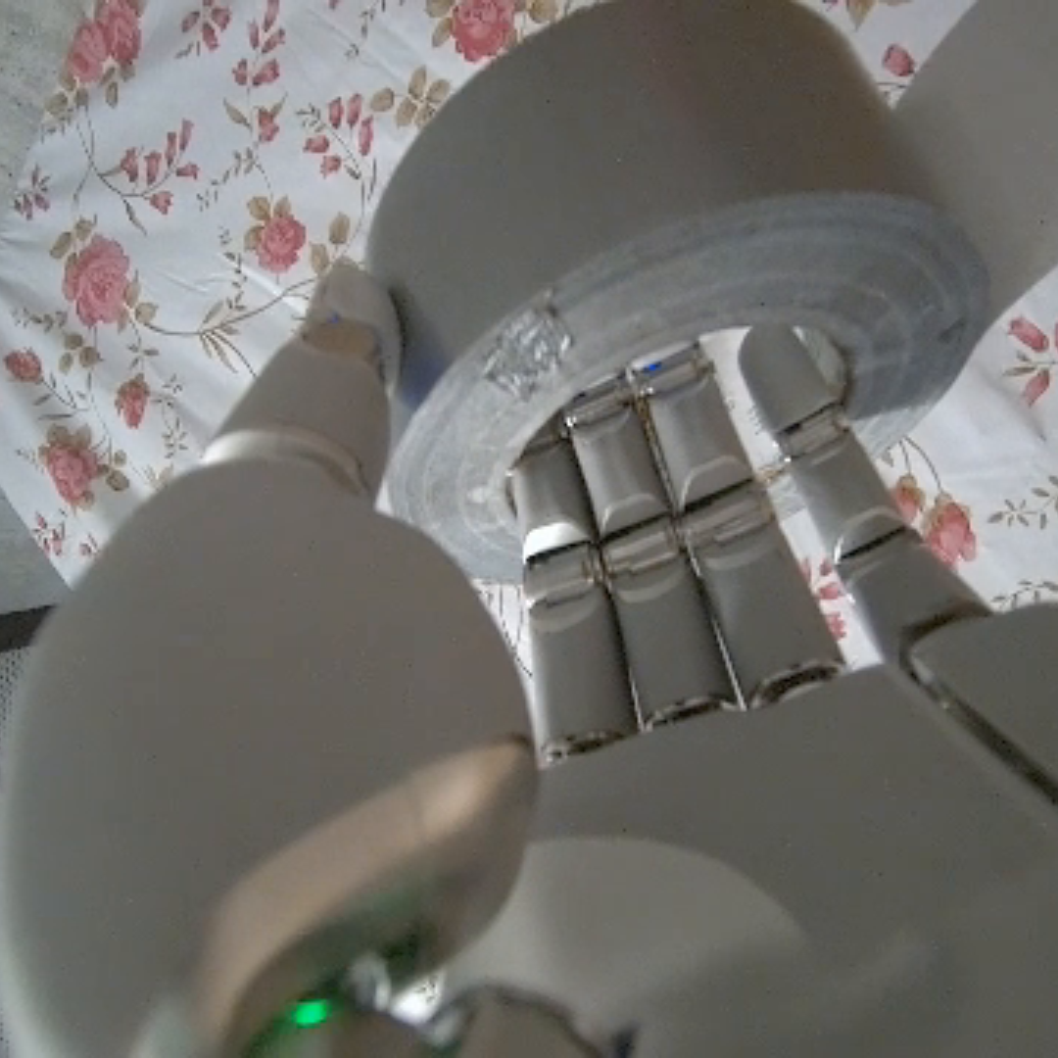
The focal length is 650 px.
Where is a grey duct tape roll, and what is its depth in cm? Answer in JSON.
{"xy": [645, 195], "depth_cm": 9.1}
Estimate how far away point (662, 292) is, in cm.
9.8
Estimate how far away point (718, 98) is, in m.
0.094
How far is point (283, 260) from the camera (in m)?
0.512
